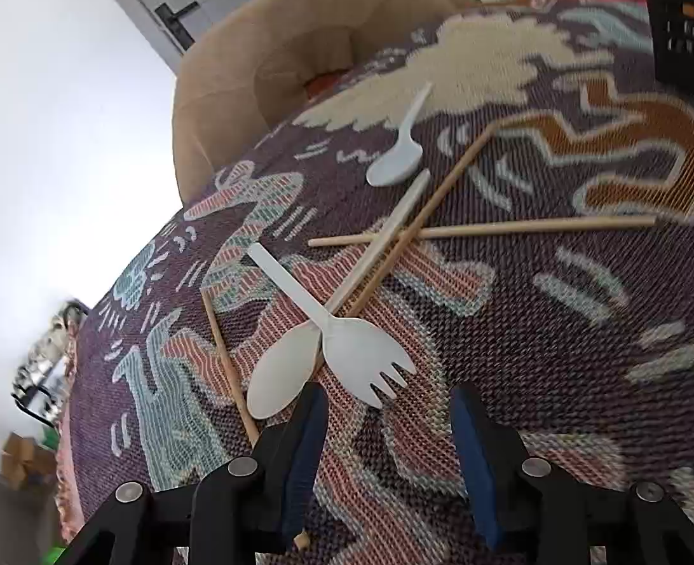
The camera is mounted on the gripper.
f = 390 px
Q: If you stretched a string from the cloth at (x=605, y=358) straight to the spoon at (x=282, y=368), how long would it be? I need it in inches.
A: roughly 5 in
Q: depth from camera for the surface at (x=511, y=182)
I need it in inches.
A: roughly 7 in
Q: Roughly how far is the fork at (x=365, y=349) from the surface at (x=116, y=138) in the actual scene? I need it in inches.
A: roughly 63 in
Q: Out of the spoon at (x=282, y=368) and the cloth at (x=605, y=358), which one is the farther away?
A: the spoon
